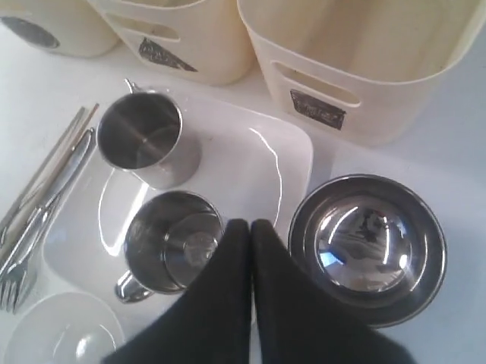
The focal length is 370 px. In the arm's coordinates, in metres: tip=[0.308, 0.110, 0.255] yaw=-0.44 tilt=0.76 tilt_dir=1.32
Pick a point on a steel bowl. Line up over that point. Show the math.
Steel bowl: pixel (368, 246)
Going straight down, the gripper lands at: (280, 301)
Error right in the image ≈ 0.079 m
Error up in the image ≈ 0.044 m
Image right, in the arm's axes = (cos(yaw), sin(yaw)) = (cos(-0.44), sin(-0.44)) = (0.905, -0.426)
Image up, in the arm's axes = (-sin(yaw), cos(yaw)) = (0.426, 0.905)
Move = error right * image right + error up * image up = 0.079 * (0.905, -0.426) + 0.044 * (0.426, 0.905) = (0.090, 0.006) m
New position = tip + move = (0.308, 0.110) + (0.090, 0.006) = (0.398, 0.116) m
Distance to move = sqrt(0.090^2 + 0.006^2) = 0.090 m
Lined up to begin with (within 0.02 m)? 0.090 >= 0.02, so no
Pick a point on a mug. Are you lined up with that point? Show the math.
Mug: pixel (173, 243)
Going straight down, the gripper lands at: (280, 301)
Error right in the image ≈ -0.103 m
Error up in the image ≈ 0.052 m
Image right, in the arm's axes = (cos(yaw), sin(yaw)) = (cos(-0.44), sin(-0.44)) = (0.905, -0.426)
Image up, in the arm's axes = (-sin(yaw), cos(yaw)) = (0.426, 0.905)
Move = error right * image right + error up * image up = -0.103 * (0.905, -0.426) + 0.052 * (0.426, 0.905) = (-0.071, 0.091) m
New position = tip + move = (0.308, 0.110) + (-0.071, 0.091) = (0.237, 0.201) m
Distance to move = sqrt((-0.071)^2 + 0.091^2) = 0.115 m
Lined up (within 0.02 m)? 0.115 >= 0.02, so no
